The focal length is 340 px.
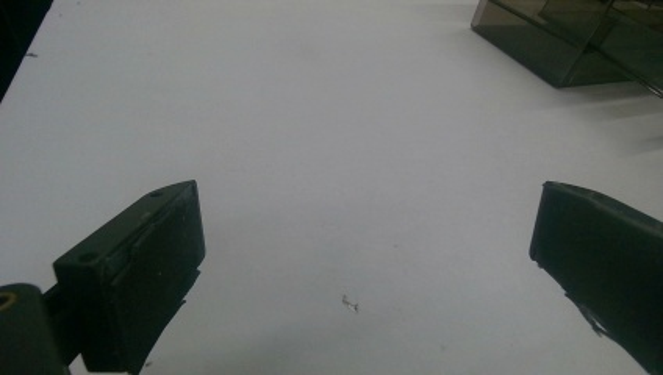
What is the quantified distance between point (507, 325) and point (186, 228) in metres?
0.126

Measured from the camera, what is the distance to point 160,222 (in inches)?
2.88

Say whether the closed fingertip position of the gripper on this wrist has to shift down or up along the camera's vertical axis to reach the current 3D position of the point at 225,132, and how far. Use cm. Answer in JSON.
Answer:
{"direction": "up", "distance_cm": 4.0}

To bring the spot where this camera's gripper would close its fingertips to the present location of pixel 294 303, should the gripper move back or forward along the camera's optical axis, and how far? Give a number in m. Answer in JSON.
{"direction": "forward", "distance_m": 0.018}

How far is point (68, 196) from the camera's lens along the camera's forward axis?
0.156 meters

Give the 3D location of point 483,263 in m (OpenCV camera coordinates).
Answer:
(0.071, 0.035, 0.155)

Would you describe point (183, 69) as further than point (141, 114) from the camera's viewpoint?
Yes

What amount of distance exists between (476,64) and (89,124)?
1.049 feet

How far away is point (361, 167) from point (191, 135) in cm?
10.1

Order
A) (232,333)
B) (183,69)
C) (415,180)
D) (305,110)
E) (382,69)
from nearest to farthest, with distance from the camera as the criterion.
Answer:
(232,333) < (415,180) < (305,110) < (183,69) < (382,69)

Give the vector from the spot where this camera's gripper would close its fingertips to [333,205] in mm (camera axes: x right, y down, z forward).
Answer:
(-9, 3, 58)

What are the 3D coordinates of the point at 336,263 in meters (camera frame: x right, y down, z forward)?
(0.003, 0.033, 0.146)

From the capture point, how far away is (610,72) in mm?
315

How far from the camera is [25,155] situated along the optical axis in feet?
0.561

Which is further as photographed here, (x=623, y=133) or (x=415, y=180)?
(x=623, y=133)

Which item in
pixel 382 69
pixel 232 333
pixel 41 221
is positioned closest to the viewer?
pixel 232 333

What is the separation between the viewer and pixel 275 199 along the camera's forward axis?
0.553 feet

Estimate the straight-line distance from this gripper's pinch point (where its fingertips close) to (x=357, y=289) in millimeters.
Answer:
43

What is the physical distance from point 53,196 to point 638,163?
0.350m

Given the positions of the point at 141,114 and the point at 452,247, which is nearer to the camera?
the point at 452,247

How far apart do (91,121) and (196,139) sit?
0.064 meters

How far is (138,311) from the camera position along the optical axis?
2.57 inches

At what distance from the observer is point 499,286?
0.147m

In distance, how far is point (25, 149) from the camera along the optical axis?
0.174 meters

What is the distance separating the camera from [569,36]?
280 millimetres

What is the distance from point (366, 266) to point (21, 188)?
0.163 metres

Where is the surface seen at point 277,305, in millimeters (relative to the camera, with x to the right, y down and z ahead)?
(-20, 45, 129)
